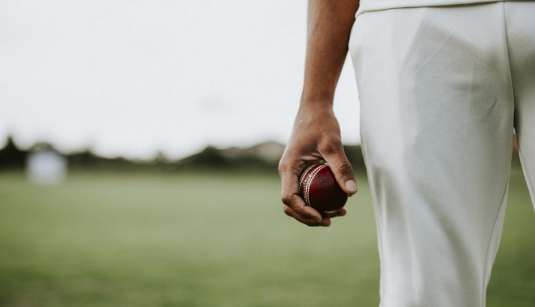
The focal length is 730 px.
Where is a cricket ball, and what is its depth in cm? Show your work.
Position in the image: (321, 190)
Opposite edges: (307, 167), (336, 213)
Size in pixels = sqrt((336 - 307)^2 + (213 - 167)^2) = 54 px
Actual size ≈ 7.1 cm
Distance = focal length * actual size / size in pixels = 730 * 7.1 / 54 = 96.0 cm
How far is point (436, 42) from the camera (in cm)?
73.9
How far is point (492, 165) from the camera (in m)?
0.744
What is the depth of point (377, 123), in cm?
77.6
